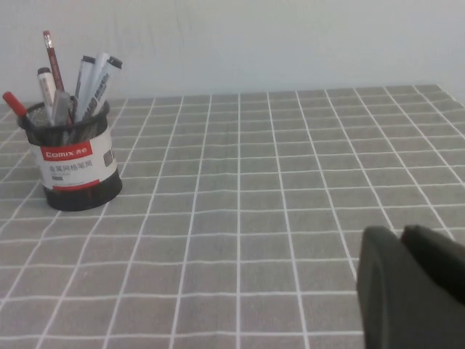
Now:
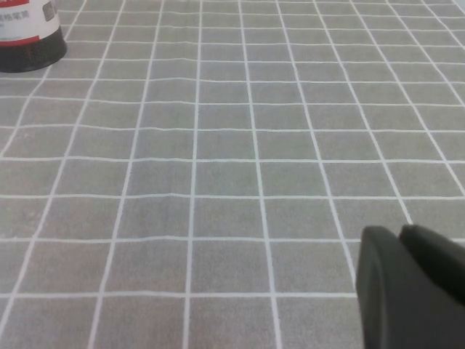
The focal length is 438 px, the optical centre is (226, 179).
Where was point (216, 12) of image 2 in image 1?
[253, 143]
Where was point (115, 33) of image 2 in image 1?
[164, 168]
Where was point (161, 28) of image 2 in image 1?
[204, 161]
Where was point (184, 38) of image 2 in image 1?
[225, 169]
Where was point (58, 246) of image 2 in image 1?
out of view
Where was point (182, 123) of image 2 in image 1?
[226, 255]
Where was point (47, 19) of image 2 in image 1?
[106, 164]
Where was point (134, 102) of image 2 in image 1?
[181, 236]
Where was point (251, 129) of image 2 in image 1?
[291, 259]
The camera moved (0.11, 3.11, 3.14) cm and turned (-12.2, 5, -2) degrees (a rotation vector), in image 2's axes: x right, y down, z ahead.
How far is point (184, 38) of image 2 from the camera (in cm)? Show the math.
In image 1: (225, 169)
Lens distortion: small
Without the rotation = (225, 169) rotated by (12.2, -5, 2) degrees = (188, 73)
Parallax in y = 73 - 38 = 35 px
Pixels from centre = 73 - 179 = -106 px
Depth = (focal length · move down - pixels from centre · move ahead) / parallax = (438 · 3.11 - (-106) · 3.14) / 35 = (1362.18 - (-332.84)) / 35 = 1695.02 / 35 = 48.4 cm
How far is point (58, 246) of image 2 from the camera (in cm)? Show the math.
In image 1: out of view, so can't triangulate
Depth ≈ 27.3 cm
